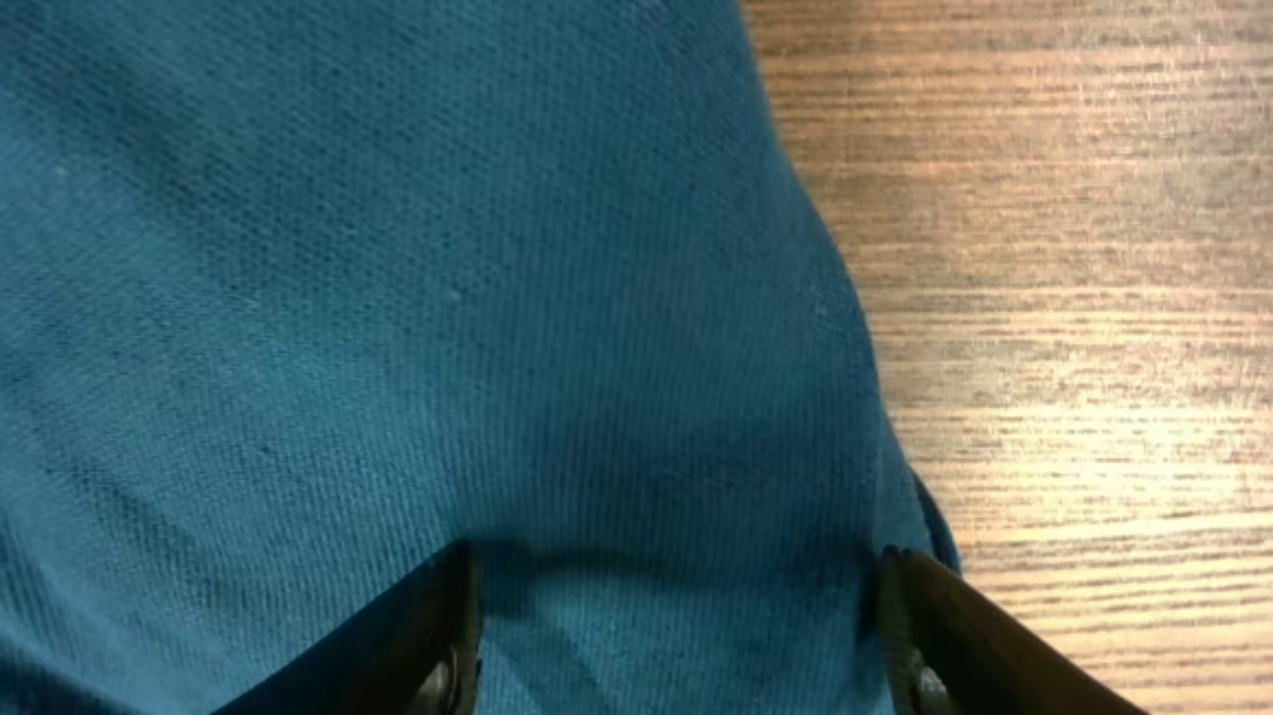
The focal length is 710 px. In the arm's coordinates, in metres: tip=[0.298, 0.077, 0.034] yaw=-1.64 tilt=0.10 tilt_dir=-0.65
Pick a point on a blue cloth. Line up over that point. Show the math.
Blue cloth: pixel (426, 294)
Spot straight below the gripper: (691, 527)
Error right in the image ≈ -0.038 m
Error up in the image ≈ 0.033 m
Image right, in the arm's axes = (cos(yaw), sin(yaw)) = (cos(-1.64), sin(-1.64)) = (-0.069, -0.998)
Image up, in the arm's axes = (-sin(yaw), cos(yaw)) = (0.998, -0.069)
Move = error right · image right + error up · image up = -0.038 · (-0.069, -0.998) + 0.033 · (0.998, -0.069) = (0.036, 0.036) m
Target = tip + move = (0.298, 0.077) + (0.036, 0.036) = (0.334, 0.113) m
Length of the move = √(0.036² + 0.036²) = 0.051 m
Lined up before the move (within 0.02 m)? 0.051 ≥ 0.02, so no
